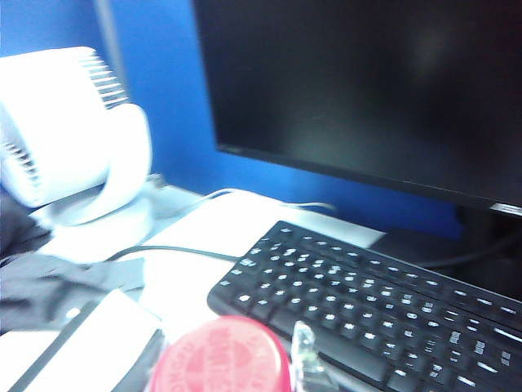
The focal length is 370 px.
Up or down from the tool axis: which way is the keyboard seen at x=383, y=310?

To aim directly at the keyboard seen at x=383, y=310, the end effector must shift, in its own frame, down.

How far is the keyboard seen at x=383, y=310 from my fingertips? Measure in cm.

About 28.6 cm straight-line.

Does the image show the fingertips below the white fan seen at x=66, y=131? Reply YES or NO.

YES.

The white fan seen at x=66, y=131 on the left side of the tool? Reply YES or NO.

YES

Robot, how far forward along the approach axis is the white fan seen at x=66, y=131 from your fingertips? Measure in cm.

About 36.1 cm along the axis.

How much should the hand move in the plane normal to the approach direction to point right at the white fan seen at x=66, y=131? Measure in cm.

The gripper should go 24.2 cm to the left and 9.1 cm down.

